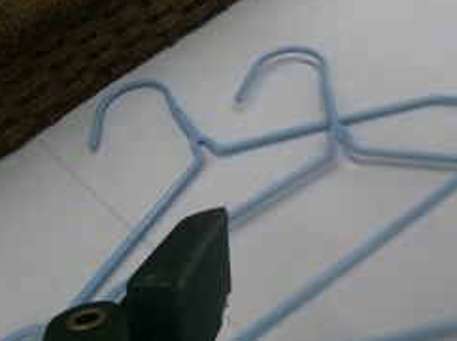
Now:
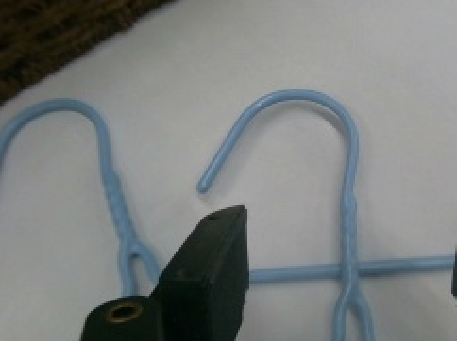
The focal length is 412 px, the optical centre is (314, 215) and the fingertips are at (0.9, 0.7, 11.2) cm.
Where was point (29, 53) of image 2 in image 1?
[117, 56]
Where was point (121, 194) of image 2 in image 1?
[184, 115]
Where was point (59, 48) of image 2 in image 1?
[135, 52]
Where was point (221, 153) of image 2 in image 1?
[246, 81]
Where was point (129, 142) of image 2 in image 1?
[184, 94]
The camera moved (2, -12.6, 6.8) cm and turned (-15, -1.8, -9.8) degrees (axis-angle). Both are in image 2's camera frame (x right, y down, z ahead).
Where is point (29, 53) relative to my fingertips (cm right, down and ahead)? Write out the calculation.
In image 1: (117, 56)
Lens distortion: small
With the camera's turn undone = (117, 56) rotated by (15, 1.8, 9.8) degrees = (146, -119)
Parallax in y = -119 - 53 = -172 px
Pixels from centre = -119 - 215 = -334 px
Depth = (focal length · move down - pixels from centre · move ahead) / parallax = (412 · (-12.6) - (-334) · 6.8) / (-172) = (-5191.2 - (-2271.2)) / (-172) = -2920 / (-172) = 17.0 cm
Right of the camera ≈ -11.9 cm
Down from the camera ≈ -6.8 cm
From the fingertips = (right, down, depth) - fingertips = (-11.9, -6.8, 17.0) - (0.9, 0.7, 11.2) = (-12.8, -7.5, 5.8) cm
Between the fingers? no
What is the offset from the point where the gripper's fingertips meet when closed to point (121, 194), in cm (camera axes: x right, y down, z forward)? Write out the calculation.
In image 1: (184, 115)
Lens distortion: small
With the camera's turn undone = (184, 115) rotated by (15, 1.8, 9.8) degrees = (215, -31)
Parallax in y = -31 - 194 = -225 px
Pixels from centre = -31 - 215 = -246 px
Depth = (focal length · move down - pixels from centre · move ahead) / parallax = (412 · (-12.6) - (-246) · 6.8) / (-225) = (-5191.2 - (-1672.8)) / (-225) = -3518.4 / (-225) = 15.6 cm
Right of the camera = (x - centre x) · depth / focal length = (121 - 314) · 15.6 / 412 = -7.3 cm
Down from the camera = (y - centre y) · depth / focal length = (194 - 215) · 15.6 / 412 = -0.8 cm
From the fingertips = (right, down, depth) - fingertips = (-7.3, -0.8, 15.6) - (0.9, 0.7, 11.2) = (-8.2, -1.5, 4.4) cm
Between the fingers? no
